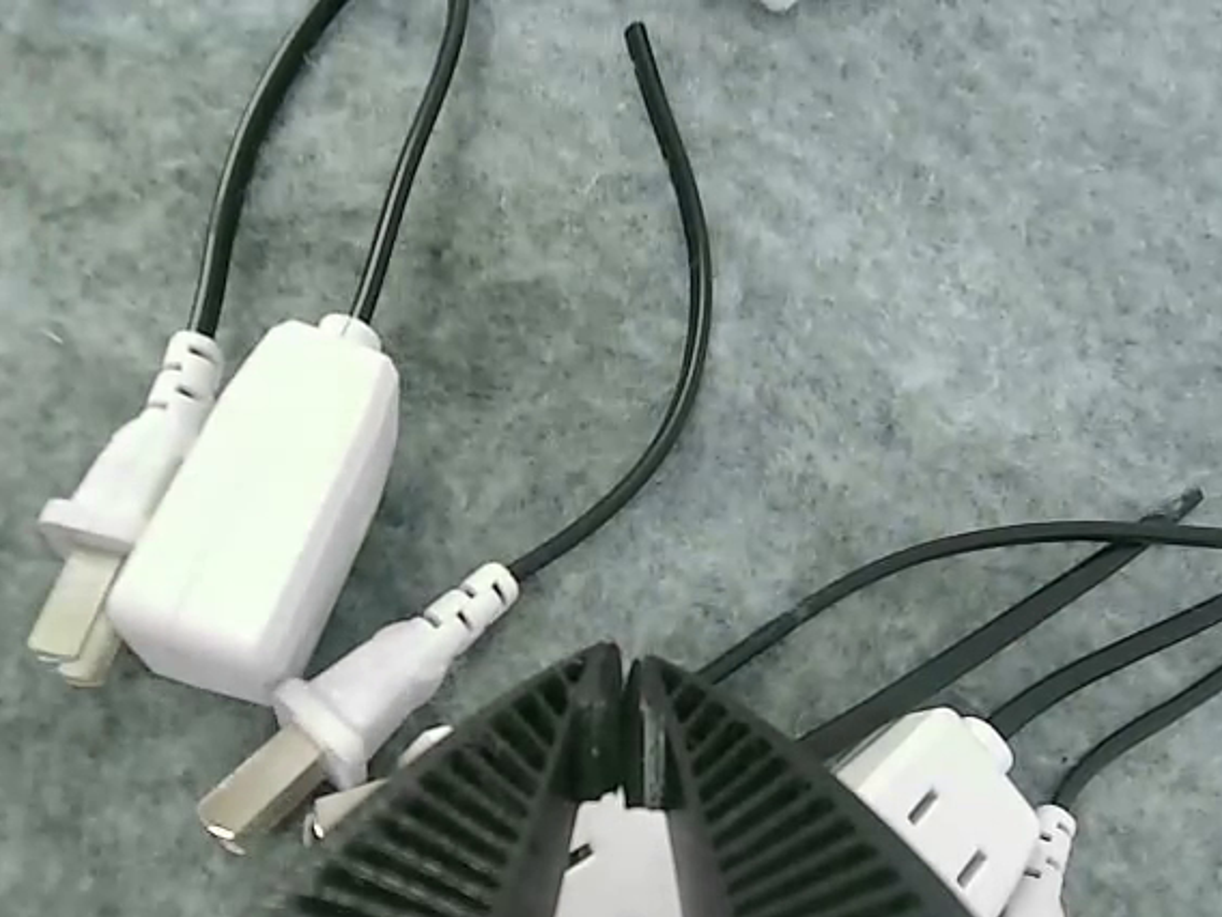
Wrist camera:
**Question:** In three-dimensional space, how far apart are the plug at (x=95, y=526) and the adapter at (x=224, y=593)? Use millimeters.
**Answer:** 22

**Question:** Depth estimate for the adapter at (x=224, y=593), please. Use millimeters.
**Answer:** 122

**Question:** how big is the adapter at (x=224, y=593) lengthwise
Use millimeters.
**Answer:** 56

